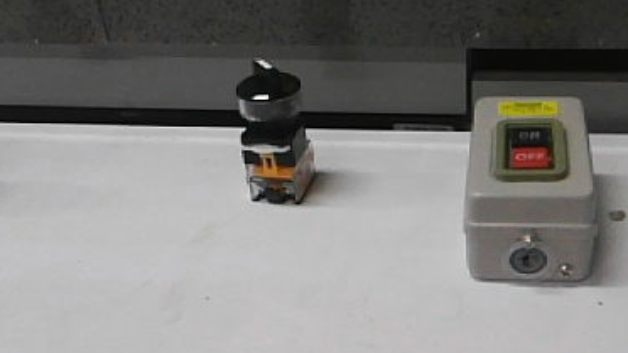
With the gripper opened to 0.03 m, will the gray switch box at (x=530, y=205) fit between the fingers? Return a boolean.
False
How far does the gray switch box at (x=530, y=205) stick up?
0.053 m
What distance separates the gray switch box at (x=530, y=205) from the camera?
0.363 m
